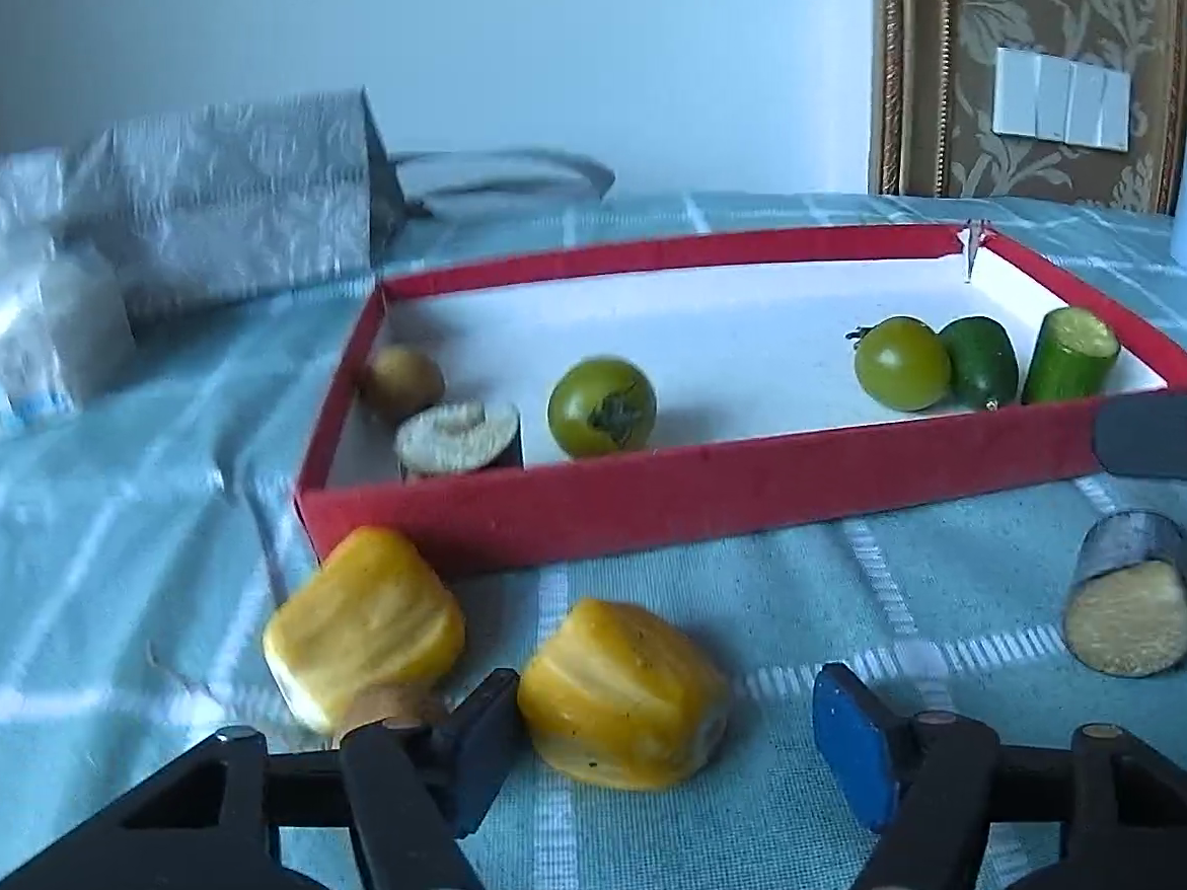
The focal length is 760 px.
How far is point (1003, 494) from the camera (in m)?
0.230
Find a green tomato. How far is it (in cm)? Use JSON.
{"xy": [900, 361], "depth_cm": 25.8}
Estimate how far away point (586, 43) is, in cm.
61.9
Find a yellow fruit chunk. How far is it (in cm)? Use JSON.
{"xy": [624, 705], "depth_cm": 14.2}
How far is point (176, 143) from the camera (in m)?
0.358
